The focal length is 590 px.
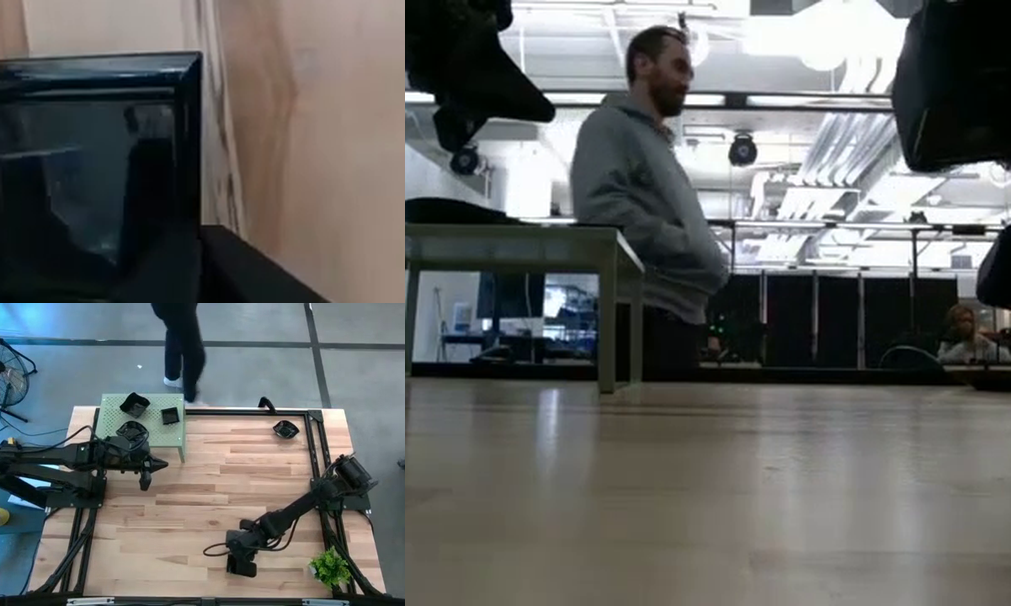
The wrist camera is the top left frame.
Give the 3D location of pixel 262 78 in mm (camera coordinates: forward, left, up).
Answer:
(118, -12, 14)

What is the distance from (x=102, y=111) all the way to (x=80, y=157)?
11mm

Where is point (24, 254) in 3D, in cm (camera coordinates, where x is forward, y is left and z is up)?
(12.5, 3.9, -2.2)

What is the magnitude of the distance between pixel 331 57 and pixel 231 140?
0.025m

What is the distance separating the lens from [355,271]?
0.388ft

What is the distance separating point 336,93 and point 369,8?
0.017m

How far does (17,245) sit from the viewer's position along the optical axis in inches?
4.91

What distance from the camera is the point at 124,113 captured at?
0.118 meters

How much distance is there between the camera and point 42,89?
0.119m

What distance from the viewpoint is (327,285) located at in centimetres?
12.0

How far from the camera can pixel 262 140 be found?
0.393 ft

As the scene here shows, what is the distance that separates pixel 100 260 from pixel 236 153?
36 millimetres

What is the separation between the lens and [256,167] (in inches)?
4.75

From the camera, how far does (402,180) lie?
0.114m

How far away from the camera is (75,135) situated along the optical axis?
0.396 ft

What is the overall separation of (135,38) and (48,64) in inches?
0.76

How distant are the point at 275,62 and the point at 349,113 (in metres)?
0.017

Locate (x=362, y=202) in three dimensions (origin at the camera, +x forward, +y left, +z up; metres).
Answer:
(0.117, -0.030, -0.010)
